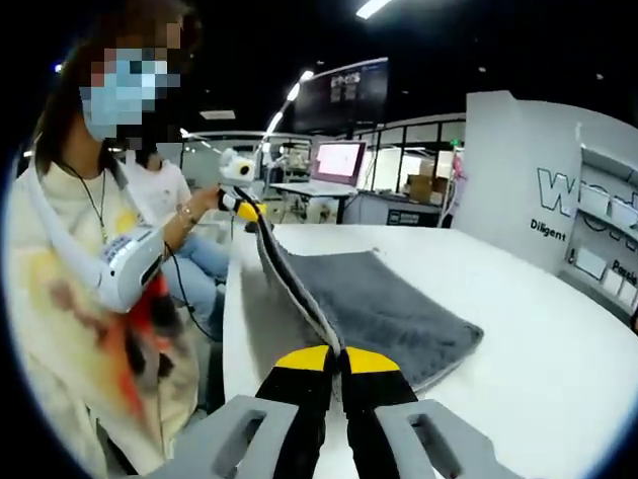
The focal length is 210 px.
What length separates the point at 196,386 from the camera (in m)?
0.329

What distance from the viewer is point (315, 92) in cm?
94.2

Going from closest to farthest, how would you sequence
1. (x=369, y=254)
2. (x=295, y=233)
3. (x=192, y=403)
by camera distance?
(x=192, y=403), (x=369, y=254), (x=295, y=233)

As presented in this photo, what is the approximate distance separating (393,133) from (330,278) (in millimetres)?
4983

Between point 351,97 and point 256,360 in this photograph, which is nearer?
point 256,360

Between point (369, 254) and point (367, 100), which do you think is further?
point (367, 100)

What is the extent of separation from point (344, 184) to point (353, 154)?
151 millimetres

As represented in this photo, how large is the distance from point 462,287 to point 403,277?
0.503 ft

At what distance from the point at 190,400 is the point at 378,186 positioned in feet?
17.082

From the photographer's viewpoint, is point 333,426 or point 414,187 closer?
point 333,426

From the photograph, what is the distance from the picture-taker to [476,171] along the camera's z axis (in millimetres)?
2110

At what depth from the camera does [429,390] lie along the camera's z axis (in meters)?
0.172

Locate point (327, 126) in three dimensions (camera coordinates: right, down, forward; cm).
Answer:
(3.5, -55.9, 95.1)

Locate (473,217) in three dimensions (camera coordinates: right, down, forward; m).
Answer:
(1.964, -0.314, 2.222)

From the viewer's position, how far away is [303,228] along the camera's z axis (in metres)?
0.780

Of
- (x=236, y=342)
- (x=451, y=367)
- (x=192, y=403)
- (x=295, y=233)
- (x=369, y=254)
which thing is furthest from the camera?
(x=295, y=233)

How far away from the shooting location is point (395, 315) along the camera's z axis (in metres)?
0.298

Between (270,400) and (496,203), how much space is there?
2.916 meters

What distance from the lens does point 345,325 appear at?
0.279m

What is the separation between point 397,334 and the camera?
0.250 meters

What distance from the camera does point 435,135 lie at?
3.261 meters

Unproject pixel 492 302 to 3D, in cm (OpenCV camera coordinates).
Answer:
(38.7, 13.7, 34.8)

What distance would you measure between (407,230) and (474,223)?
2.046 m
